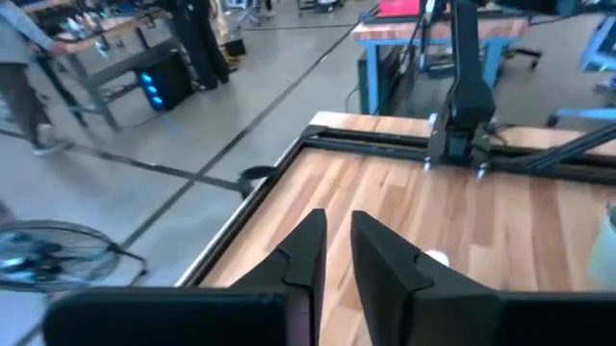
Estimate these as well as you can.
camera to the spot at column 303, row 57 distance pls
I need it in meters. Round it. Digits only. -> 4.0
camera to the spot at column 460, row 186 distance pls
I need it in meters. Round it. Digits only. -> 0.6
camera to the spot at column 99, row 79 distance pls
I need it in meters. Round it. Digits only. -> 3.0
camera to the spot at column 220, row 147 distance pls
I need it in meters. Round it. Digits only. -> 2.6
